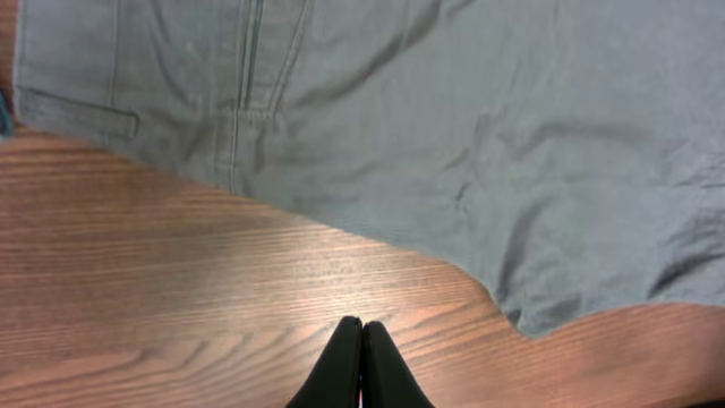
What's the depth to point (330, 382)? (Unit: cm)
About 6.1 cm.

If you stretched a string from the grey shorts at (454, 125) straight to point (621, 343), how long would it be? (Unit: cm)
About 31.2 cm.

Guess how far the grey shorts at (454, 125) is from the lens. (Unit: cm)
About 25.6 cm.

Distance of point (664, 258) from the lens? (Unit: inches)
About 13.8 in.

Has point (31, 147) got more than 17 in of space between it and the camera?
No.

